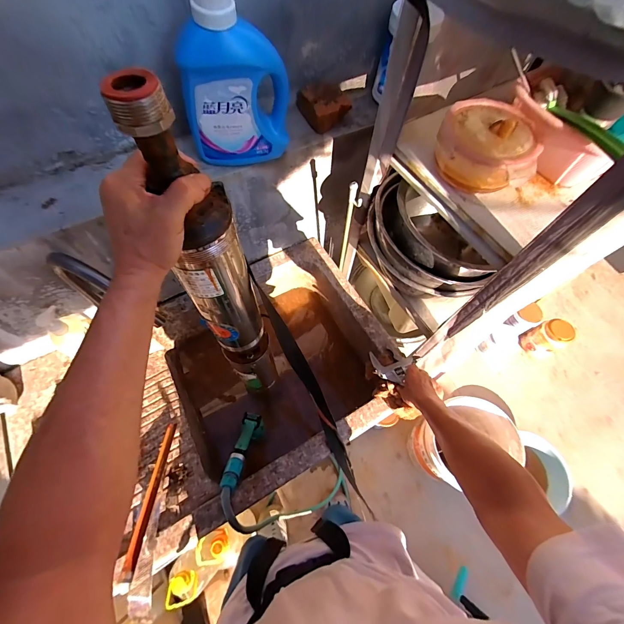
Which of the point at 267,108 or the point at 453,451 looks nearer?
the point at 453,451

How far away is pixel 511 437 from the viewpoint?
1026mm

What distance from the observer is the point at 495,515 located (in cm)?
34.2

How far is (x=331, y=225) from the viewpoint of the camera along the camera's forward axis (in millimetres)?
913

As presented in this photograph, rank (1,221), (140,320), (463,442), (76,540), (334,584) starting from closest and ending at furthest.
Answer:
(76,540), (140,320), (334,584), (463,442), (1,221)

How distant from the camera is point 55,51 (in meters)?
0.42

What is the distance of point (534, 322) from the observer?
55.45 inches

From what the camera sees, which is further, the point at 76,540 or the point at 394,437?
the point at 394,437

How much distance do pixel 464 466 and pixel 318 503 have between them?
913 mm

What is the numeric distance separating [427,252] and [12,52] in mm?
677

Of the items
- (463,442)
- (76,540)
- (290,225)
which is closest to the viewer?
(76,540)

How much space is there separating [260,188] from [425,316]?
45.9 centimetres

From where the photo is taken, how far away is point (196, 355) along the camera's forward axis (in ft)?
3.07

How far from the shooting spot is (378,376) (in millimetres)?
695

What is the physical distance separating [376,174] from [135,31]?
438mm

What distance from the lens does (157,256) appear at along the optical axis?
0.865 ft

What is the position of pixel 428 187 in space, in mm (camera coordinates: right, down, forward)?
(187, -198, 483)

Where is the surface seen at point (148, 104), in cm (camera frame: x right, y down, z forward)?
(-11.5, -14.6, 21.2)

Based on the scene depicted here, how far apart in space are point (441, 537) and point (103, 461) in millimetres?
1349

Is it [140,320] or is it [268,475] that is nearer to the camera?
[140,320]

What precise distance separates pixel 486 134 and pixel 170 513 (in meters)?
0.84

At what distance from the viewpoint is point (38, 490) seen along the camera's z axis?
0.20 metres

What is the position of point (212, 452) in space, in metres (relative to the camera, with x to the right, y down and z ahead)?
(-0.246, 0.347, 0.747)
